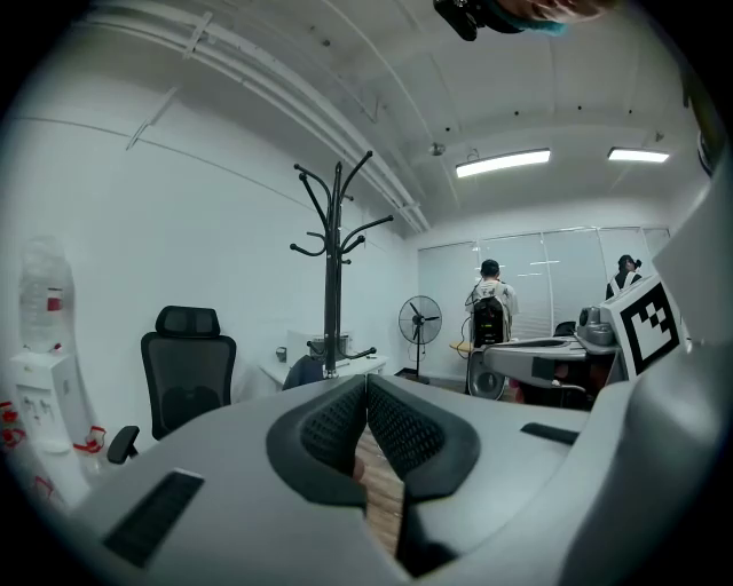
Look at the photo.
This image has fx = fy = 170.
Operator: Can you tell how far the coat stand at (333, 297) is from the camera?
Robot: The coat stand at (333, 297) is at a depth of 20.9 inches.
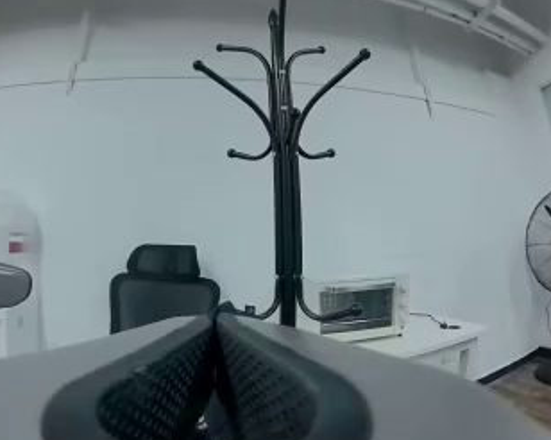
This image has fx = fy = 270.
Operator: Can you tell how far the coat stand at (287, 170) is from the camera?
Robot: The coat stand at (287, 170) is at a depth of 21.6 inches.
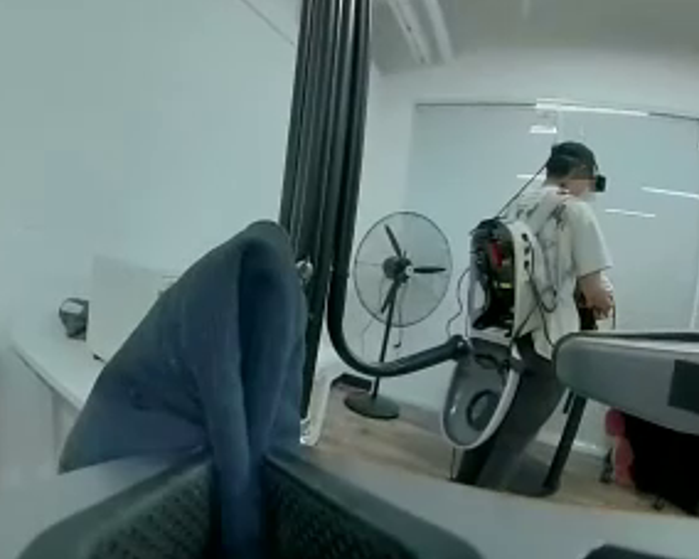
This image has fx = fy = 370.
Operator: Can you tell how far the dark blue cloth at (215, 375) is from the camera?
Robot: The dark blue cloth at (215, 375) is at a depth of 3.6 inches.
